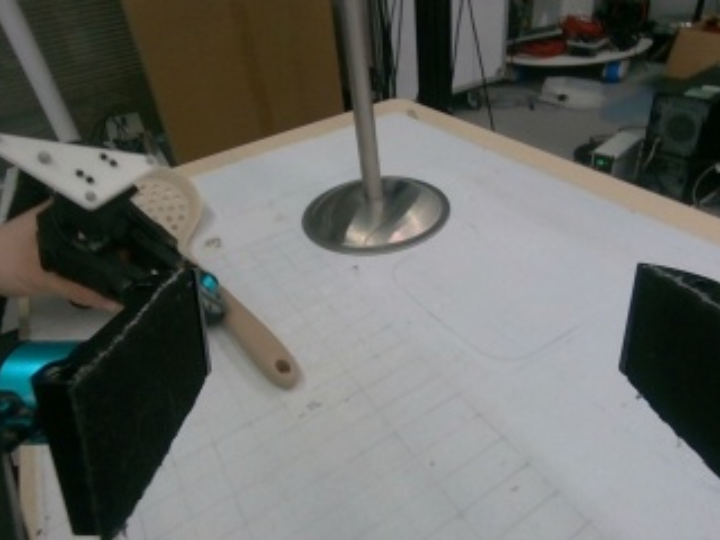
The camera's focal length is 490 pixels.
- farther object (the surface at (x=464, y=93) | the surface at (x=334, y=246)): The surface at (x=464, y=93)
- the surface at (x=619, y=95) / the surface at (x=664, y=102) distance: 1.4 m
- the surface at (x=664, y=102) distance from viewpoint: 1.6 m
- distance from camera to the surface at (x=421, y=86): 1.6 m
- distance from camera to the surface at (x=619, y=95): 2.8 m
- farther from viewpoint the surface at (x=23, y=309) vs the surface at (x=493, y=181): The surface at (x=493, y=181)
